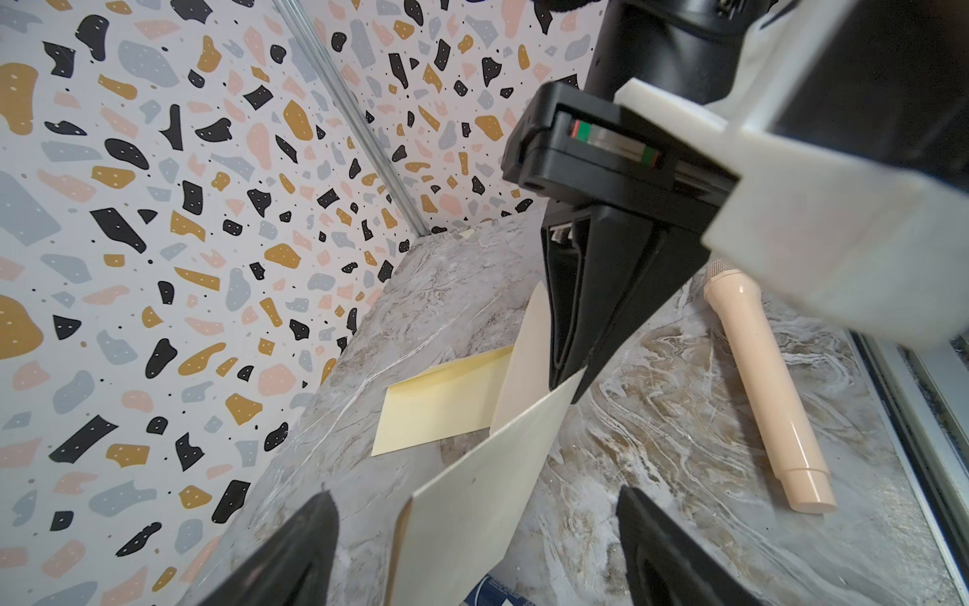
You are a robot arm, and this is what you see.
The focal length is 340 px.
**Question:** How long is a straight line from the fingertips to the beige microphone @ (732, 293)? Give it in centimetres.
**Answer:** Approx. 36.6 centimeters

